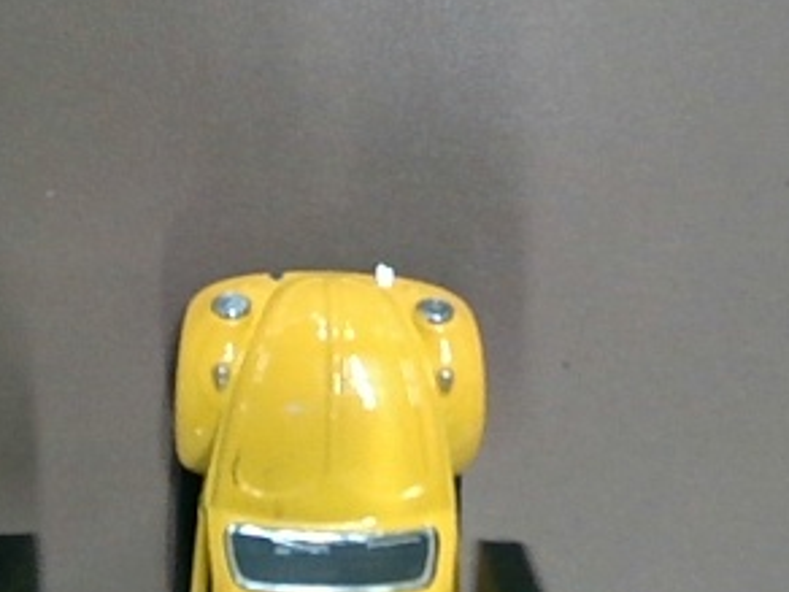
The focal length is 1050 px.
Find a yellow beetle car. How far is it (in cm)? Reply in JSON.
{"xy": [331, 387], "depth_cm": 14.2}
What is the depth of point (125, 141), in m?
0.169
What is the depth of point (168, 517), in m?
0.172
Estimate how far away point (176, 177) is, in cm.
17.0
